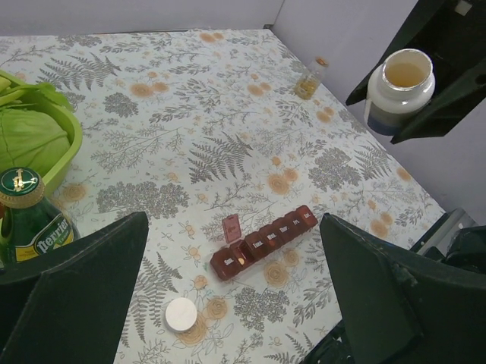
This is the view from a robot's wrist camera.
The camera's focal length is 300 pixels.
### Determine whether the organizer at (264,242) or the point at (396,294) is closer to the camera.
It looks like the point at (396,294) is nearer.

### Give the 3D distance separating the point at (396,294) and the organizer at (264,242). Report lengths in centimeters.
Roughly 36.4 cm.

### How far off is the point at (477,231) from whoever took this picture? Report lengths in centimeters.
Around 45.1 cm.

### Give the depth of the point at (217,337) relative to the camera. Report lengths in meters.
Depth: 0.366 m.

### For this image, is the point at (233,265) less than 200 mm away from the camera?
No

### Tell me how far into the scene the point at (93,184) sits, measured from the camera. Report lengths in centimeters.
About 42.3 cm.

